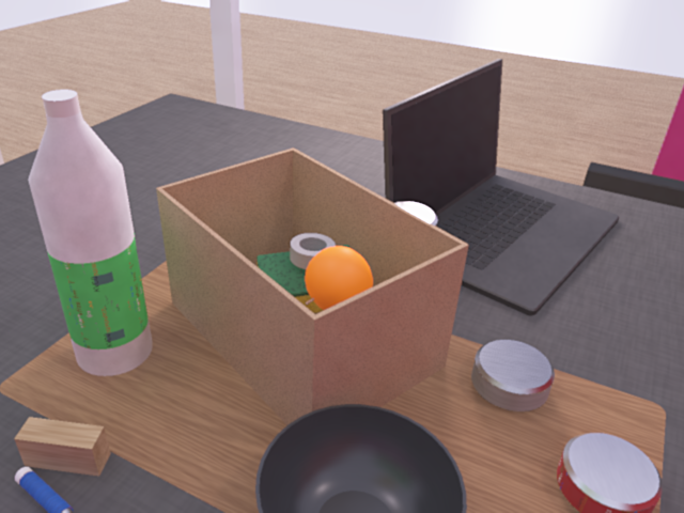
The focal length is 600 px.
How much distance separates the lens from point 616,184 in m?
1.78

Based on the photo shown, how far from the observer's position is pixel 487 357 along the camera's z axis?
2.239 ft

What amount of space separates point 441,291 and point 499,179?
55.1 centimetres

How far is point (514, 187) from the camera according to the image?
3.582ft

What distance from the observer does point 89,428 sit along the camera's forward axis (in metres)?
0.56

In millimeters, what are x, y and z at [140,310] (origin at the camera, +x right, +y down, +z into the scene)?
(-226, 60, 667)

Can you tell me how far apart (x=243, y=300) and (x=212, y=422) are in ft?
0.44

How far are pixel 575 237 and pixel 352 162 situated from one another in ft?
1.43

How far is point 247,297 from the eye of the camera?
1.973ft

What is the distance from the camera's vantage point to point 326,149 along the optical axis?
1231 mm

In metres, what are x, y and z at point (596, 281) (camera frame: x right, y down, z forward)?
(0.362, 0.036, 0.879)

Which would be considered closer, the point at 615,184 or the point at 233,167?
the point at 233,167

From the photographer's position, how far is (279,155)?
79.2 centimetres

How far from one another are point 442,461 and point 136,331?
359 mm

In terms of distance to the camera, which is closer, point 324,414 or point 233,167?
point 324,414

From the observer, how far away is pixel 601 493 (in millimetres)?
543

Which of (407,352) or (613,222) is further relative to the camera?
(613,222)
